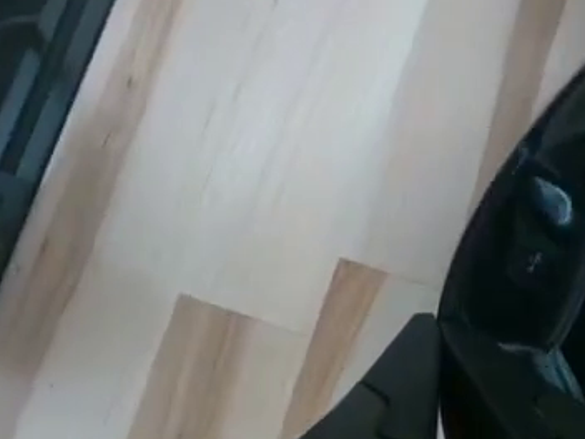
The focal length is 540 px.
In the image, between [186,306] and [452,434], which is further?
[186,306]

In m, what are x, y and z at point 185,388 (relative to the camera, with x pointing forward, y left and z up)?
(0.172, 0.032, -0.052)

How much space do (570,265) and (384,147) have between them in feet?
0.24

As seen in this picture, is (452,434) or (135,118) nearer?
(452,434)

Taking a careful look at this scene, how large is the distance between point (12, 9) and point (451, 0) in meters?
0.15

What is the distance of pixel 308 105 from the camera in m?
0.18

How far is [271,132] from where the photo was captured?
0.593ft

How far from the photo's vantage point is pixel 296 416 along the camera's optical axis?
0.16 meters

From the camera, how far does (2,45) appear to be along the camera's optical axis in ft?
0.65

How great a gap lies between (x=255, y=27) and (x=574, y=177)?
117 mm

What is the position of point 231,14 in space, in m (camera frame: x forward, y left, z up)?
(0.190, 0.019, 0.068)

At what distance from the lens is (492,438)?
6.4 cm

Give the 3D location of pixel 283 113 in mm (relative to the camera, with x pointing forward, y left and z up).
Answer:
(181, 2, 34)

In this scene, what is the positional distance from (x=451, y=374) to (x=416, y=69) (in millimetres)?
120

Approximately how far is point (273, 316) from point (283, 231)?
0.087 ft

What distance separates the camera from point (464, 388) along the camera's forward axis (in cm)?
7.7

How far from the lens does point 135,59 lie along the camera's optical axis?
0.19 m

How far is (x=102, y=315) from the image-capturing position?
18.0 cm

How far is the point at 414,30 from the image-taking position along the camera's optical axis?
7.02 inches

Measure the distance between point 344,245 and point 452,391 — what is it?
0.09m
